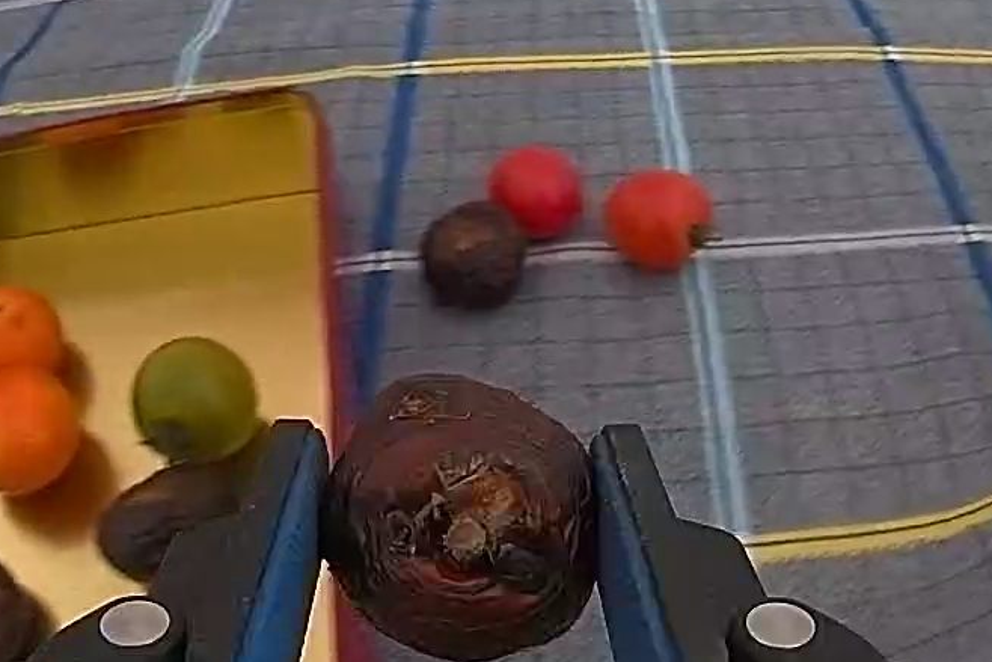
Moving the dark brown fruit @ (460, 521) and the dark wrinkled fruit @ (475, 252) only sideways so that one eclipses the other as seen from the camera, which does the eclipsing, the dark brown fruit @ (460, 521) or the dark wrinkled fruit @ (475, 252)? the dark brown fruit
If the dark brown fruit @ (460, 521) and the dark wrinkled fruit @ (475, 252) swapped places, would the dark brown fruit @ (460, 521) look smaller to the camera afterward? yes
